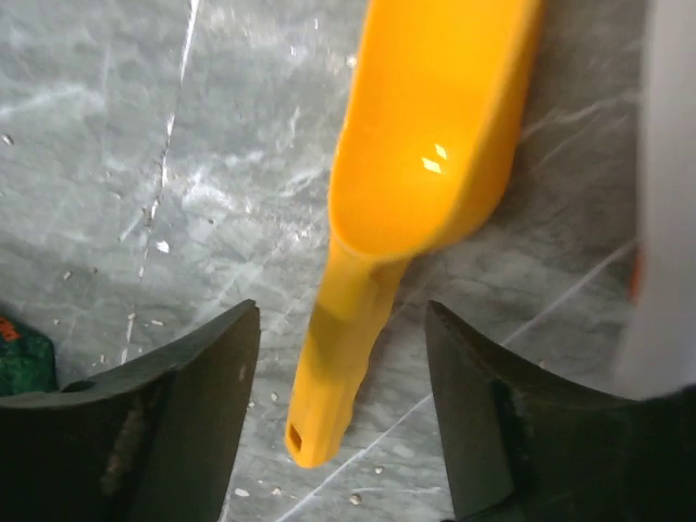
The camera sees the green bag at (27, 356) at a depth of 0.223 m.
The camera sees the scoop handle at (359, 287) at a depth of 0.141 m.
